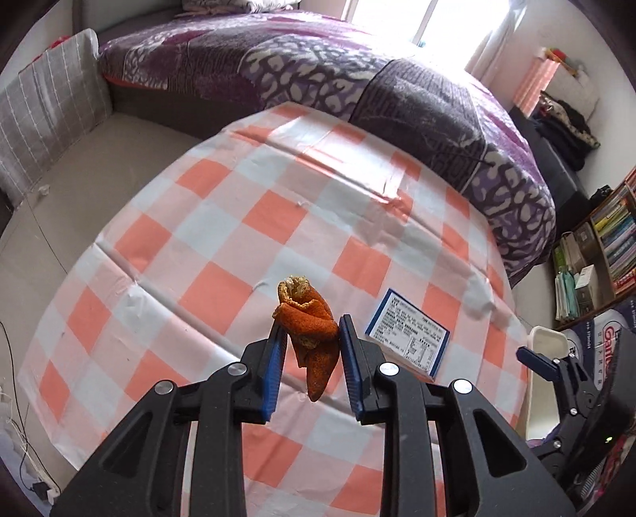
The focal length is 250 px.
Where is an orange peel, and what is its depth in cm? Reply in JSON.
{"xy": [308, 330], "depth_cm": 10.0}
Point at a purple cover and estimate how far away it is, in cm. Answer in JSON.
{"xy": [398, 88], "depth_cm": 36.7}
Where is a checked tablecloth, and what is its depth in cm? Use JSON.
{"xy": [223, 247], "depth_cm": 24.3}
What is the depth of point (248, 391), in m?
0.069
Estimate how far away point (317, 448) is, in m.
0.175
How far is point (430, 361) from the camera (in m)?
0.214
